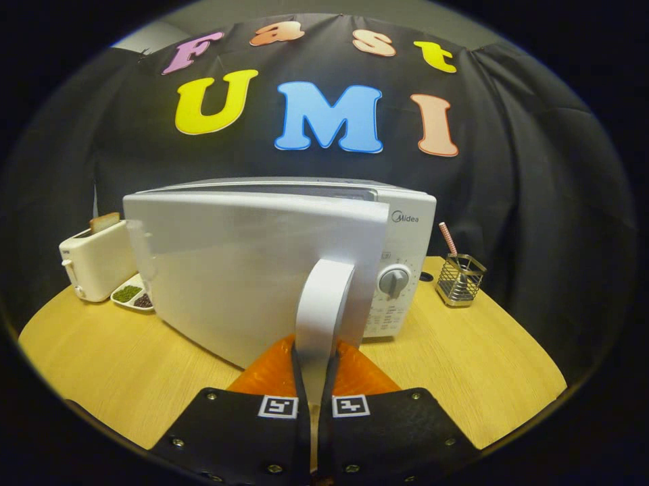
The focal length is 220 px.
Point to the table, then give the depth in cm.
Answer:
(472, 378), 20.4 cm

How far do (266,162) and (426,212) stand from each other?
55.7 centimetres

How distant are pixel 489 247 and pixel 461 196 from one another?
0.783ft

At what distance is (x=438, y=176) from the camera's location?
0.656 metres

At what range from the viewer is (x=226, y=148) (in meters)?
0.607

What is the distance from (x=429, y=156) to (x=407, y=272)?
599 mm

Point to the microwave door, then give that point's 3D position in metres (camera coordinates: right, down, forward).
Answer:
(242, 270), at (-0.059, 0.022, 0.149)

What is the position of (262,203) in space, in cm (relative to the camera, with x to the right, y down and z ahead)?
(-3.7, -2.8, 12.9)

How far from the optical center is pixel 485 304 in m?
0.385

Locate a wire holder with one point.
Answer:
[460, 278]

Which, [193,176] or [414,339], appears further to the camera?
[193,176]

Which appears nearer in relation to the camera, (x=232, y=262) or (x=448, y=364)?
(x=232, y=262)

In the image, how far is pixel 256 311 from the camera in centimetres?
15.9

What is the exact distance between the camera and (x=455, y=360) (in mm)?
246

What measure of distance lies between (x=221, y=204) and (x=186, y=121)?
76.1 centimetres

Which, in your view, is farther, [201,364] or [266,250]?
[201,364]

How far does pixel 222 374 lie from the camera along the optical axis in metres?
0.218

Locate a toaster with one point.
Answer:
(94,262)

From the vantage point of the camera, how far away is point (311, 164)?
0.639 metres

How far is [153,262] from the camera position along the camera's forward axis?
0.666 feet

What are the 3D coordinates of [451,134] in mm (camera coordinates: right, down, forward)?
(466, -456, 612)
